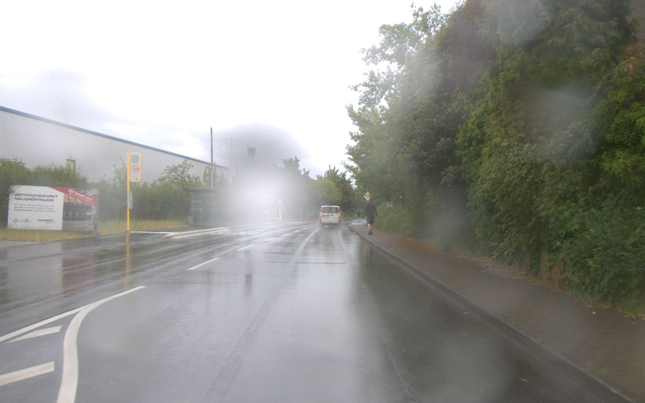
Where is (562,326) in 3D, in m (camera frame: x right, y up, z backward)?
(2.80, -1.39, -6.93)

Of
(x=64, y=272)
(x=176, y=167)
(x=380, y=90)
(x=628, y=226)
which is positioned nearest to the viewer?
(x=628, y=226)

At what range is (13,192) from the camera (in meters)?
24.5

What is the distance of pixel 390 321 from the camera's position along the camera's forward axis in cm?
786

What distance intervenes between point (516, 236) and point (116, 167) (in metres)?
35.7

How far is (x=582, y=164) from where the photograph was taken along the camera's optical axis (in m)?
9.66

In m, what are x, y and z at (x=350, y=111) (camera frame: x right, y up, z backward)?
(2.01, 6.29, -43.53)

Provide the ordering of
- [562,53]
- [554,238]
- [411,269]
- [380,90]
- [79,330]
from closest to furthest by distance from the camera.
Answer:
[79,330], [554,238], [562,53], [411,269], [380,90]

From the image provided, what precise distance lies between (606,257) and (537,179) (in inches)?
96.0

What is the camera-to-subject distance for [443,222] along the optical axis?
19.4 metres

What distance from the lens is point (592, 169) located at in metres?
9.61

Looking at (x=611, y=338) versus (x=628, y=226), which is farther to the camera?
(x=628, y=226)

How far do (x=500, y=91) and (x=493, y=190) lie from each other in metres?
1.98

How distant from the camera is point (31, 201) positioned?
24.5 meters

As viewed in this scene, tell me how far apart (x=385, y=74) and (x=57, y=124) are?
769 inches

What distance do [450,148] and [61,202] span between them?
690 inches

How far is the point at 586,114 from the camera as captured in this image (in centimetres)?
986

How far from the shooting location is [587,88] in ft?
34.3

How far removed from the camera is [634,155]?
28.1 ft

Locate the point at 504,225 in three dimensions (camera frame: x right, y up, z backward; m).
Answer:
(3.60, -0.46, -11.80)

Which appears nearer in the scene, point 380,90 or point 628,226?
point 628,226

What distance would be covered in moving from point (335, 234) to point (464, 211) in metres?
31.3

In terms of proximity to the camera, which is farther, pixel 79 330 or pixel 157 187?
pixel 157 187
